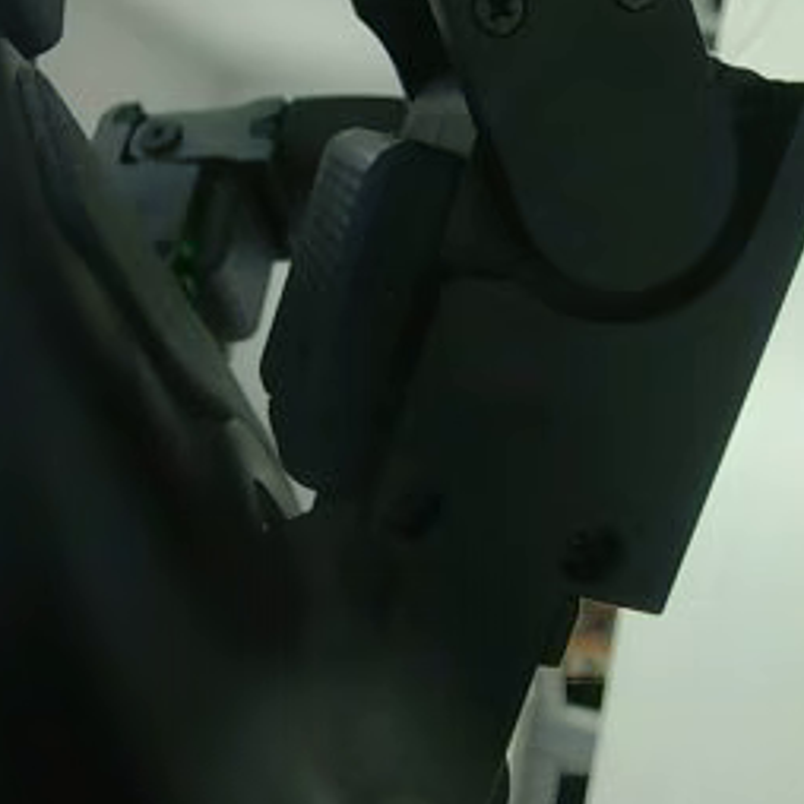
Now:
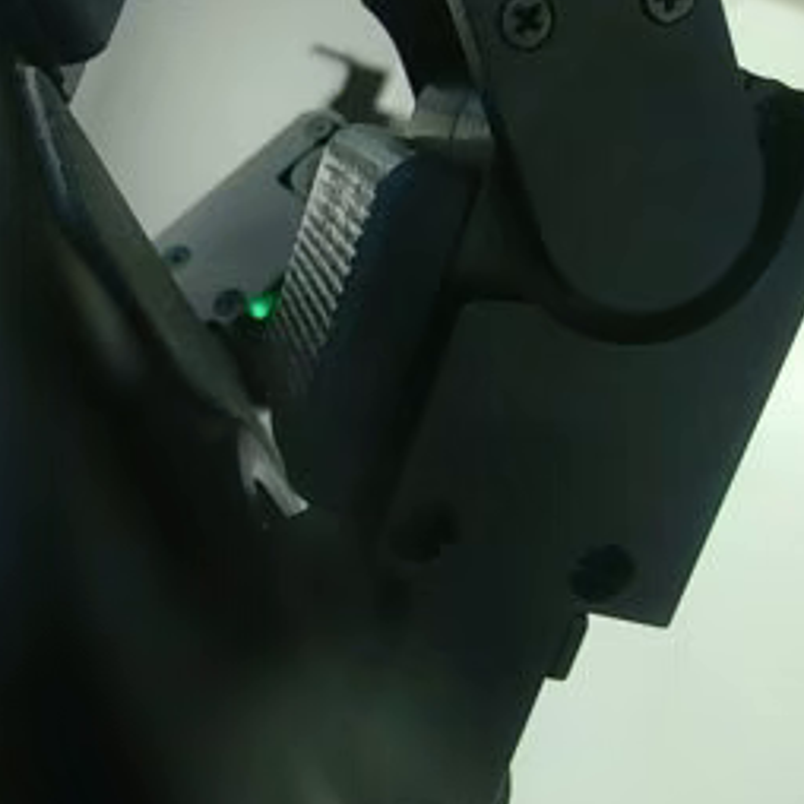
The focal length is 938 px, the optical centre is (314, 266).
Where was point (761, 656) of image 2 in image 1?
out of view
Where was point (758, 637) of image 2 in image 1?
out of view
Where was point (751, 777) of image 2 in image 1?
out of view
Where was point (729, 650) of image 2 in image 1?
out of view
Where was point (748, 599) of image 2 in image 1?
out of view
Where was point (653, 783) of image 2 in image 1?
out of view
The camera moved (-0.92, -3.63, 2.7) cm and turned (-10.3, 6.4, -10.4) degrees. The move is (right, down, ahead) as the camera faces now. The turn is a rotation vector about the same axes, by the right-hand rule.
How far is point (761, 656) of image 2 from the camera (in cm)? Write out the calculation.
Match in image 1: out of view, so can't triangulate
Depth by eye ≈ 26.4 cm
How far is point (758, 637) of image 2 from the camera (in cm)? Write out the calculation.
Match in image 1: out of view, so can't triangulate
Depth by eye ≈ 26.8 cm
